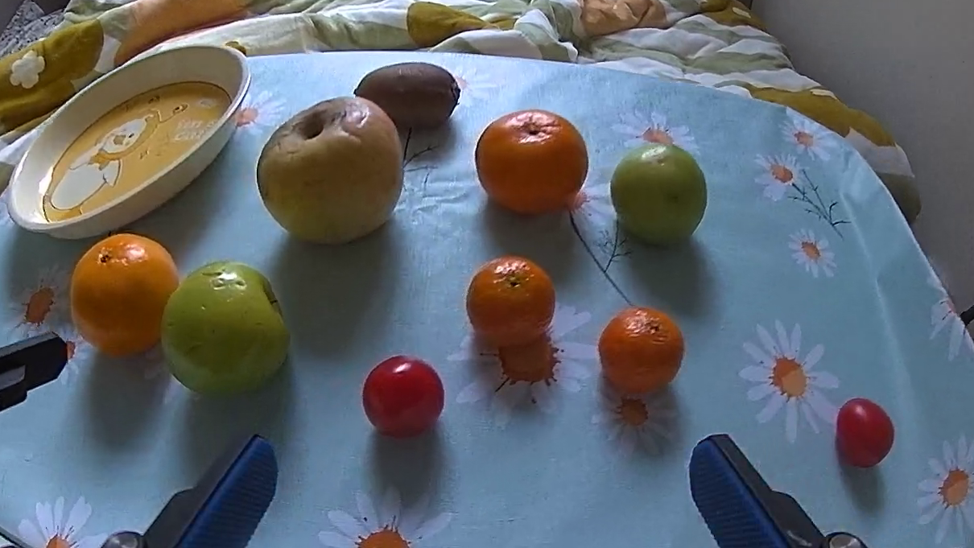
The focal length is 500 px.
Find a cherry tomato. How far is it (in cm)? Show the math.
Position in the image: (402, 396)
Opposite edges: (362, 391), (444, 403)
Span in pixels = sqrt((444 - 362)^2 + (403 - 391)^2) = 83 px
Real span: about 3.0 cm
Depth = focal length * real span / span in pixels = 500 * 3.0 / 83 = 18.1 cm
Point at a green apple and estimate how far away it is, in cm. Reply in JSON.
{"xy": [225, 329], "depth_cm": 16.1}
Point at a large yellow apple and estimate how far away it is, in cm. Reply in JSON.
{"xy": [330, 170], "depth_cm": 19.5}
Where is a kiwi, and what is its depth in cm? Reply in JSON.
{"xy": [408, 96], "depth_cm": 27.5}
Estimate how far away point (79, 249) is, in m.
0.235
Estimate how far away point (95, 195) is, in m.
0.251
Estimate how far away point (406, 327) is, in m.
0.218
